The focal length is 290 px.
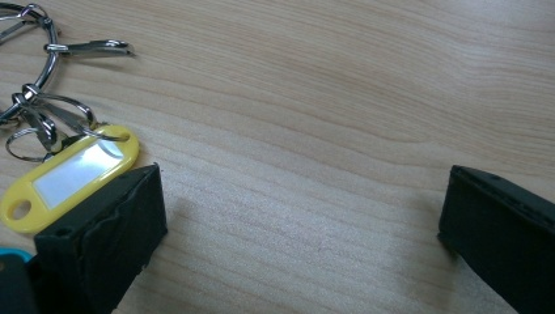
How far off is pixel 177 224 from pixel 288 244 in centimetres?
3.9

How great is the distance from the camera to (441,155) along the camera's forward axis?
0.362ft

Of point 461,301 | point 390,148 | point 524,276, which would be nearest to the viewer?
point 524,276

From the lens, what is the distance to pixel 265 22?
14.2 centimetres

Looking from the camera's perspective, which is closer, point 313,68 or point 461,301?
point 461,301

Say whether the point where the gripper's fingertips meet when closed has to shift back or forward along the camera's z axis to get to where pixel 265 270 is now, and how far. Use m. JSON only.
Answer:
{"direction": "back", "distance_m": 0.019}

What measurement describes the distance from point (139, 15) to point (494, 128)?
0.568ft

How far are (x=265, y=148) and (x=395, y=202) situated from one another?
5.2 cm

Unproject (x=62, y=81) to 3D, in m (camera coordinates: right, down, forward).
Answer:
(-0.095, -0.033, 0.124)

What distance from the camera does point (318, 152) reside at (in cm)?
11.0

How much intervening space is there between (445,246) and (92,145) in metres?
0.130

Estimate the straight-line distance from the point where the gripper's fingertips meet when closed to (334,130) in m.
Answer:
0.022

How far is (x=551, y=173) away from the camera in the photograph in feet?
0.358

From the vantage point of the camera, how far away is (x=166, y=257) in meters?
0.094

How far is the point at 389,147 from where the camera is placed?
0.365ft

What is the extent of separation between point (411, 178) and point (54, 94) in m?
0.145

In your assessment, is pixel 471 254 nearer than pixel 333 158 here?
Yes

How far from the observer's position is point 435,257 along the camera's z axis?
96mm

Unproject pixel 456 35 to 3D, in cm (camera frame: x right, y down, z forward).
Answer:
(8.8, -5.9, 13.8)

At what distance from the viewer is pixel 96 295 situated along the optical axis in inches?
2.23

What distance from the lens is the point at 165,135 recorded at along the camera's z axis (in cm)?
11.2

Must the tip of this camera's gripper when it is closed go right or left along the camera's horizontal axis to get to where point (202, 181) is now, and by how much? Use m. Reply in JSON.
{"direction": "left", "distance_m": 0.036}

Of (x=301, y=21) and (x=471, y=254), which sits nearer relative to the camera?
(x=471, y=254)

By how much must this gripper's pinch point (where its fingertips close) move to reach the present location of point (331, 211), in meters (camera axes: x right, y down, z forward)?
(0.011, 0.013, -0.011)

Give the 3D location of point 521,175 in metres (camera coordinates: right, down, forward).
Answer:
(0.094, 0.007, 0.108)

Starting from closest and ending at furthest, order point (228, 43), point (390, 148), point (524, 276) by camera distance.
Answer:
point (524, 276), point (390, 148), point (228, 43)
